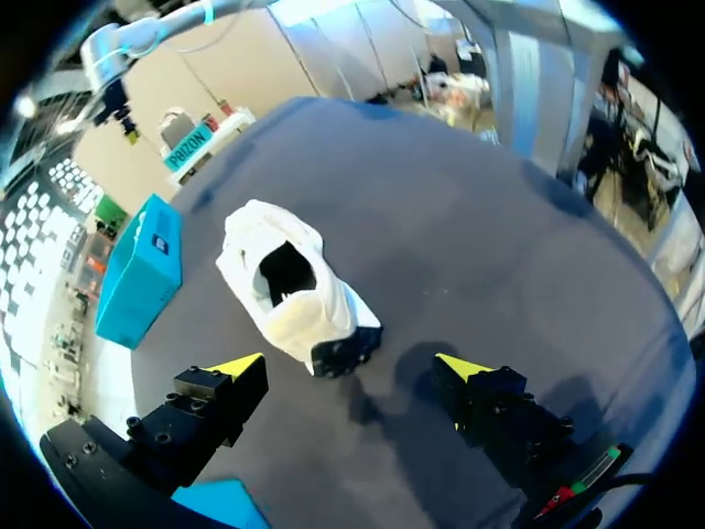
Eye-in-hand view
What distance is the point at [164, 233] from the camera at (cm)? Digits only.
46.7

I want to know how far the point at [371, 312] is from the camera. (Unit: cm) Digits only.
25.3

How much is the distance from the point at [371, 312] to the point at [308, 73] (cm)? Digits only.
226.2

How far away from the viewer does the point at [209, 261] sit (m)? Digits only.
0.415

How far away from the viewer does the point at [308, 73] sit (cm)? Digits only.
152.5

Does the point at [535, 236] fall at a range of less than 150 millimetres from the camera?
No.

